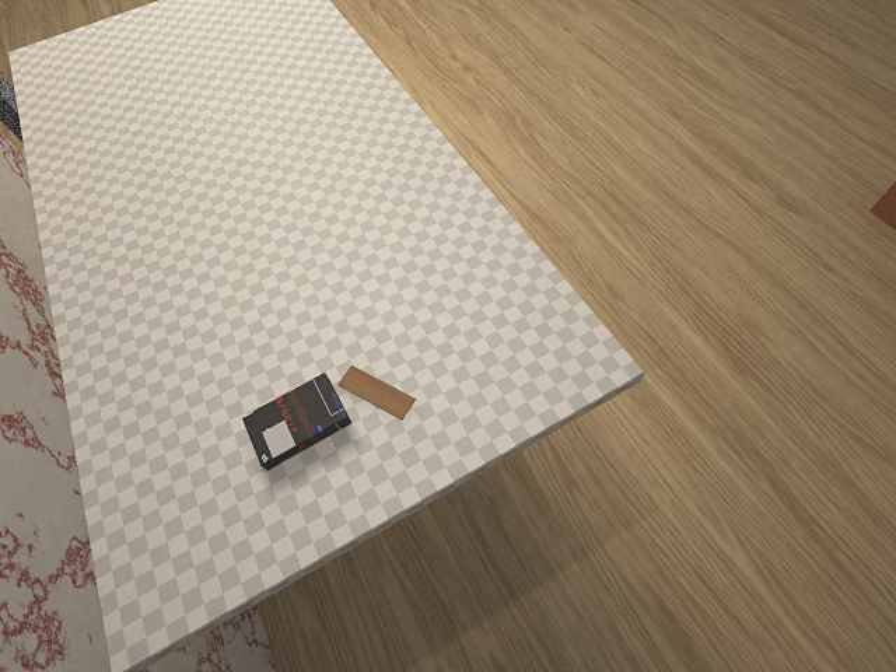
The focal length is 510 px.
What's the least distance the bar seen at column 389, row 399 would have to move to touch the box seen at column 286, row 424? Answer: About 0.6 centimetres.
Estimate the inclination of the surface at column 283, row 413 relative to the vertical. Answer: About 90 deg.
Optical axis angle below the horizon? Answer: About 60 deg.
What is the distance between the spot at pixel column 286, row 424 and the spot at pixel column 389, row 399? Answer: About 12.9 centimetres.
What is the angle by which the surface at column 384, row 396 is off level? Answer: About 0 deg.
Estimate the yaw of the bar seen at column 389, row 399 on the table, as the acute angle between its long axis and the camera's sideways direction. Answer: About 30 deg.
